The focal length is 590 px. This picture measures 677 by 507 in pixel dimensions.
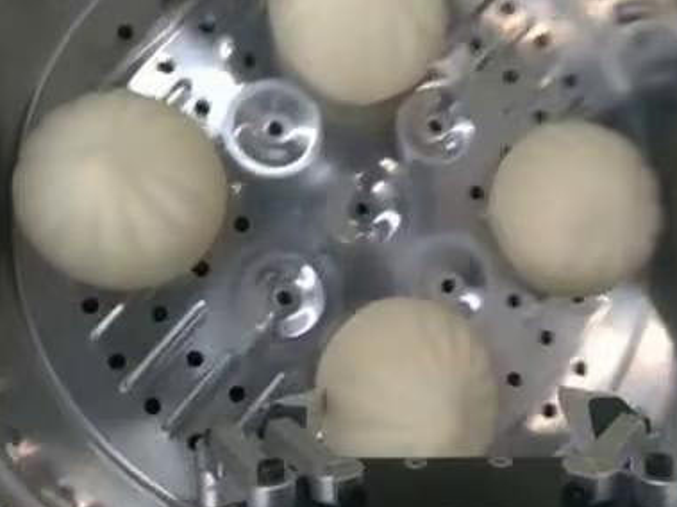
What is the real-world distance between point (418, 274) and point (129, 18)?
16.4 cm

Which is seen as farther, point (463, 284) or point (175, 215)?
point (463, 284)

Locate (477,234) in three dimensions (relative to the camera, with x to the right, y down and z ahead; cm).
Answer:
(6.2, -0.8, 25.4)

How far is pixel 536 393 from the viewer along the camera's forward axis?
0.850 ft

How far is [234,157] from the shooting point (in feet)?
0.847

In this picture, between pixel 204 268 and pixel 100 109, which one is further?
pixel 204 268

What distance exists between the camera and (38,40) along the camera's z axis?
0.810 ft

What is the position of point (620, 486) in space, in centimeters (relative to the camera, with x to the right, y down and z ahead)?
(7.2, 5.9, 14.0)

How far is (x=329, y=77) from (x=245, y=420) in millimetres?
142

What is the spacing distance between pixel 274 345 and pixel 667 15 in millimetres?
214

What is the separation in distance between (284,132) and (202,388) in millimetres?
112

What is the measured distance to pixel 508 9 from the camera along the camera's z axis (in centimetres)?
26.2

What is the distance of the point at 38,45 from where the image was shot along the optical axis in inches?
9.75

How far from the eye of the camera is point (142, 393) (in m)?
0.248

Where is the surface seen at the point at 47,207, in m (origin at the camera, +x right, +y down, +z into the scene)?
(-0.097, -0.015, 0.213)

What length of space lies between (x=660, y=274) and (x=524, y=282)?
0.196 feet

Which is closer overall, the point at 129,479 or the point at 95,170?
the point at 95,170

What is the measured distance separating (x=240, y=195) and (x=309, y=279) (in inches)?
1.81

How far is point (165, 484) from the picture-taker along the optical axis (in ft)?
0.796

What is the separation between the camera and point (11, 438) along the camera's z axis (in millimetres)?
196

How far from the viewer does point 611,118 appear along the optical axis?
255 millimetres
